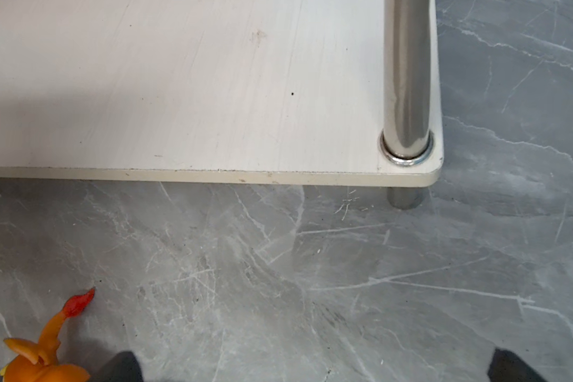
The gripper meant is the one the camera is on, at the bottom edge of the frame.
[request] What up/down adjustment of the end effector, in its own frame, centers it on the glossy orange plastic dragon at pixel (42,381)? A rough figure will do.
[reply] Down by 12 centimetres.
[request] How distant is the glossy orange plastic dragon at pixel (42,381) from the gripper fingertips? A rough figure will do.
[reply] About 22 centimetres.
